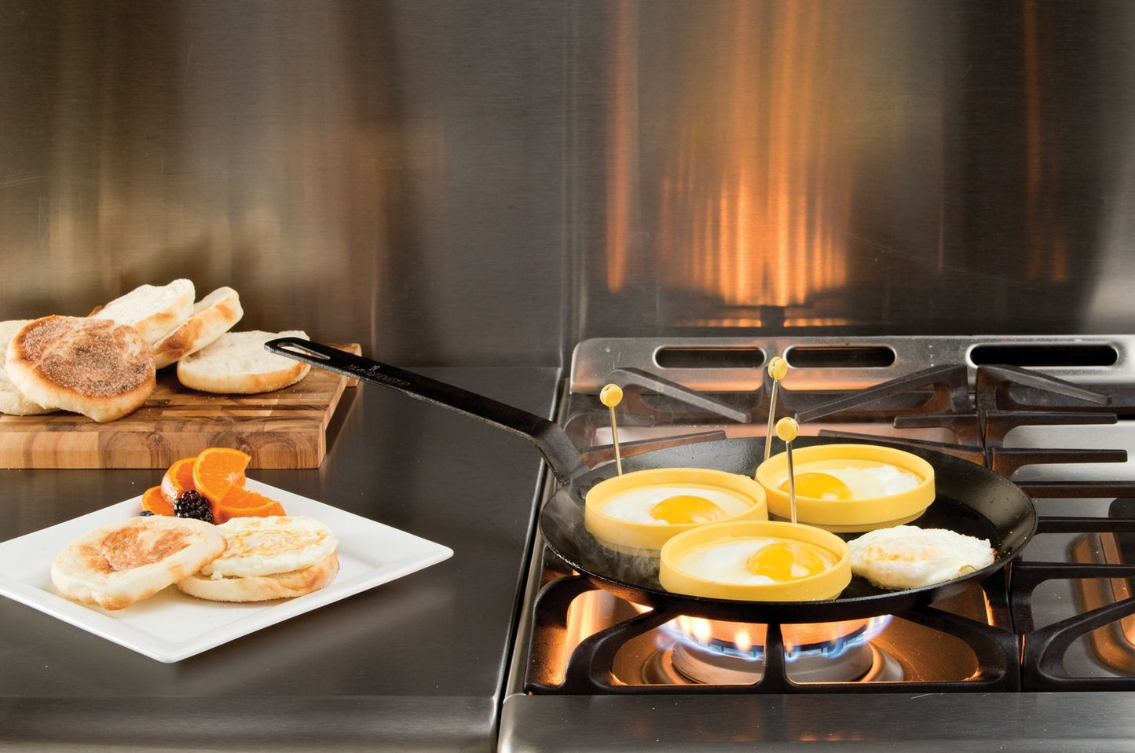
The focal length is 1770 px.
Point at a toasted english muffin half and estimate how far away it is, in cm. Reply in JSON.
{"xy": [133, 558], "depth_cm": 90.2}
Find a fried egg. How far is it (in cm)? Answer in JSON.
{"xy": [755, 561], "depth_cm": 88.4}
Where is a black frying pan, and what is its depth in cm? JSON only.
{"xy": [639, 576], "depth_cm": 90.9}
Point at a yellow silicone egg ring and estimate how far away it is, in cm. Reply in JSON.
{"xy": [756, 591], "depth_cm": 84.1}
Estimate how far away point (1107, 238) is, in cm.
127.9
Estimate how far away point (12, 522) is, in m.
1.041
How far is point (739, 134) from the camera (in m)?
1.270
